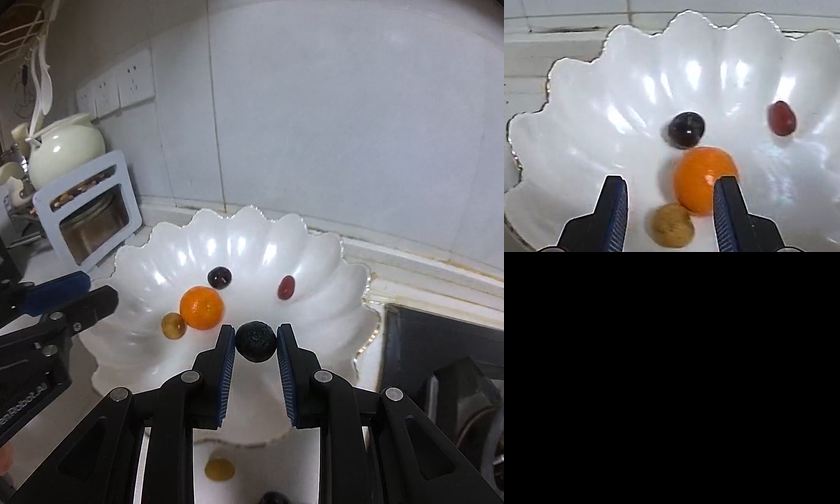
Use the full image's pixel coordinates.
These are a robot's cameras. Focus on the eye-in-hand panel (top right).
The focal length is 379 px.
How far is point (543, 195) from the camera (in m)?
0.204
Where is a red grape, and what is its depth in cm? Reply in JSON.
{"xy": [780, 117], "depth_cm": 29.7}
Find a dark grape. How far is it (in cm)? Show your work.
Location: (687, 130)
Opposite edges: (667, 130), (705, 130)
Size in pixels = 705 - 667 = 38 px
True size ~ 2.8 cm
Distance from the camera = focal length * true size / size in pixels = 379 * 2.8 / 38 = 27.9 cm
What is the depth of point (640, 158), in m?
0.276
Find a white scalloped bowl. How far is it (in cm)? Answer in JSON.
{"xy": [827, 65], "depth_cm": 30.1}
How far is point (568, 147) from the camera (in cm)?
24.7
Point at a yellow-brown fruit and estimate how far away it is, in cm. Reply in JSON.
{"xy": [672, 225], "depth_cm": 21.2}
